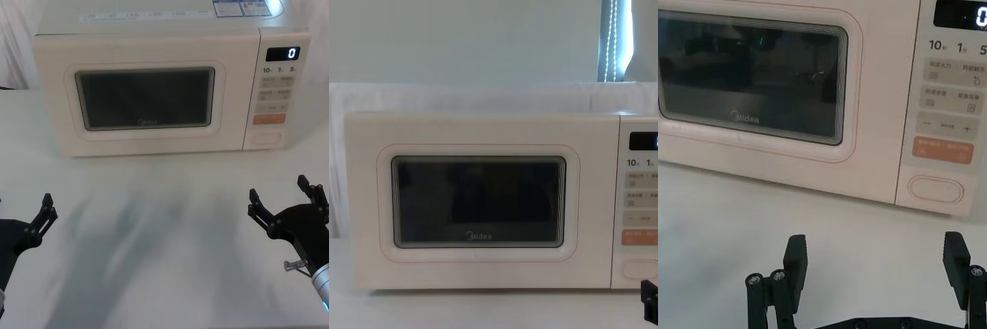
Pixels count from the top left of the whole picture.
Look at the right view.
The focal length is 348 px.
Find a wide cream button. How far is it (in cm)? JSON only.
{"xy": [936, 188], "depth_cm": 36.0}
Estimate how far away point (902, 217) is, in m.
0.382
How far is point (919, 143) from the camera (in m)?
0.346
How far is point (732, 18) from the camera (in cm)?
34.2
